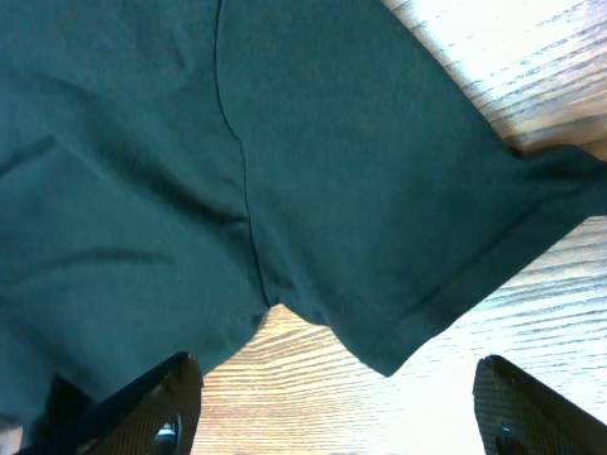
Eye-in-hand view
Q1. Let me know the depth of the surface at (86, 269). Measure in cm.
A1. ~28.4 cm

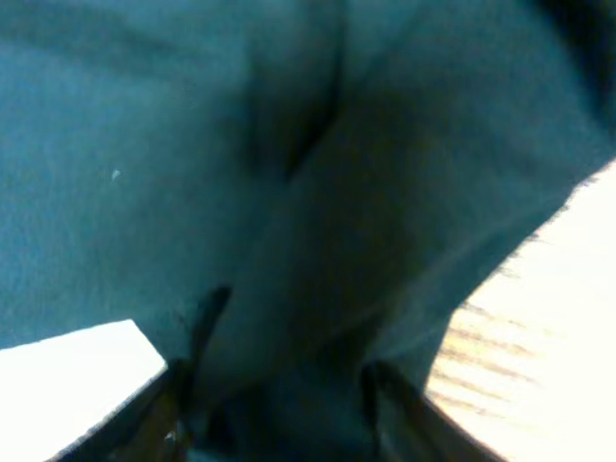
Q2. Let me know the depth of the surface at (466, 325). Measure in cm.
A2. ~11.2 cm

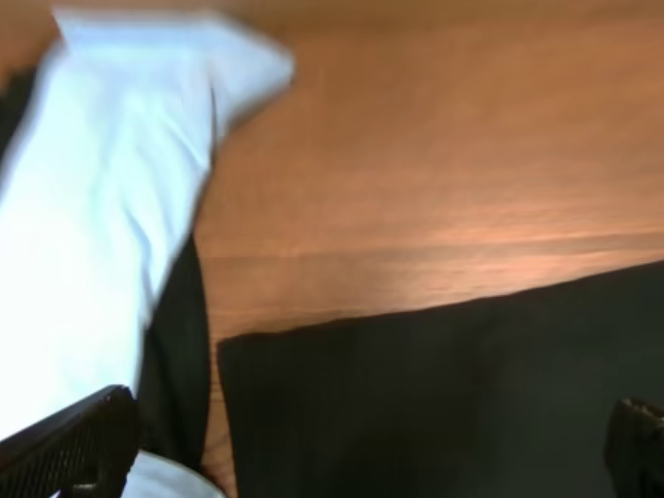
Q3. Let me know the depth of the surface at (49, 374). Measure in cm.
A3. ~29.2 cm

